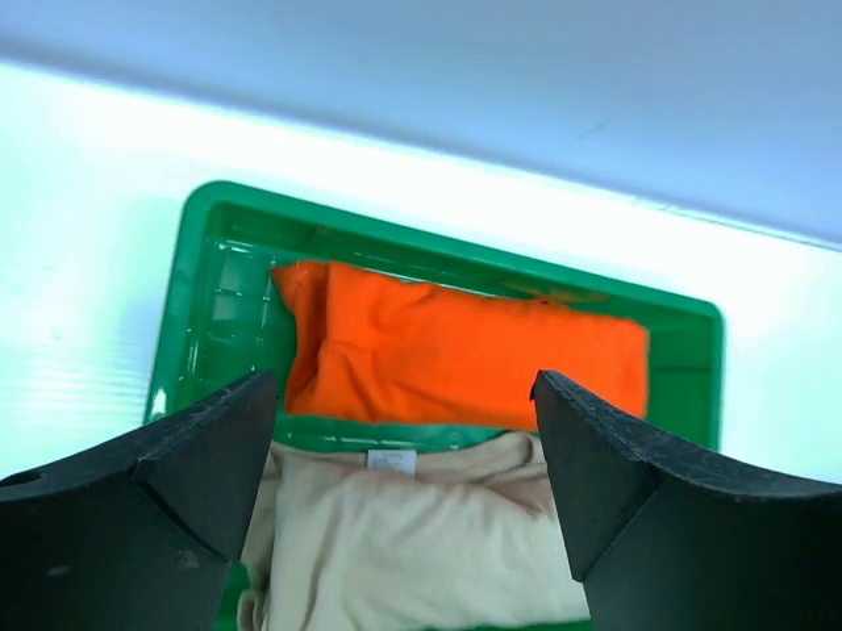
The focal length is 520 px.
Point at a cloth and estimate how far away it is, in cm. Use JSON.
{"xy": [392, 351], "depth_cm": 29.8}
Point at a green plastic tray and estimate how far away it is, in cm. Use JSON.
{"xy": [229, 327], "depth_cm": 30.1}
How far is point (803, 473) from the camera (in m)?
0.505
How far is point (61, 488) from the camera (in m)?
0.067
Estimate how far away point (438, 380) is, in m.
0.303
